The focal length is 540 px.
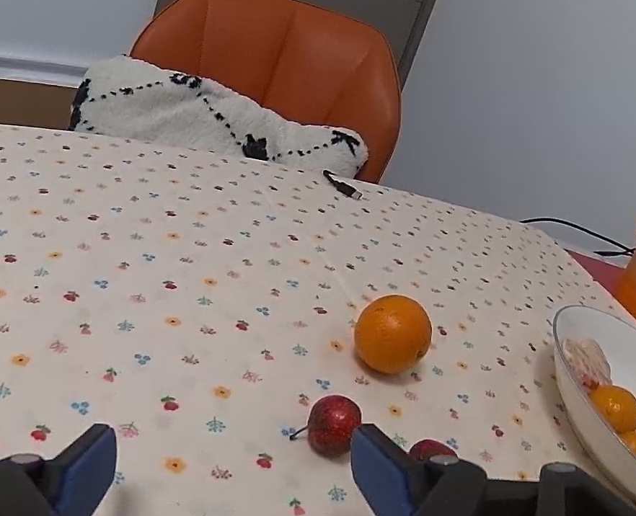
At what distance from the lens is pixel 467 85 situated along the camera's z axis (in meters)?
1.567

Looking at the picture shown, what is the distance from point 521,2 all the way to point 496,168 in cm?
50.6

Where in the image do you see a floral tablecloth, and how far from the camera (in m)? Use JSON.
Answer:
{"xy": [40, 286], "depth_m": 0.245}

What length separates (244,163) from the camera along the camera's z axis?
1.618ft

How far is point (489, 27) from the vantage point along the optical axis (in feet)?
4.872

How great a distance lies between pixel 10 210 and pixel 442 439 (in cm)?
28.4

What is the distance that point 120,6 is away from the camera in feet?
4.653

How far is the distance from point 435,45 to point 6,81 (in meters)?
1.370

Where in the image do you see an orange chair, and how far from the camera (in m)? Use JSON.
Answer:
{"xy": [278, 56], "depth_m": 0.940}

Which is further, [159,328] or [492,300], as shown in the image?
[492,300]

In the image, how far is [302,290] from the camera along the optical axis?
1.097 ft

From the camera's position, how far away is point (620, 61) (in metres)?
1.072

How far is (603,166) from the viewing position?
3.676 feet

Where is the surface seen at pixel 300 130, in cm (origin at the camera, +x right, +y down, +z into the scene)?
(-2.6, -21.3, 87.8)

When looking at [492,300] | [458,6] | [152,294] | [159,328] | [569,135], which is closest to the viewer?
[159,328]

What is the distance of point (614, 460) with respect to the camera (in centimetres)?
25.6

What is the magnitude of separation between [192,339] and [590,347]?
0.949ft

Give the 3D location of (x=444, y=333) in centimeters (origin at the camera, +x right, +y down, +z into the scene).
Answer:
(8.5, 4.9, 35.1)
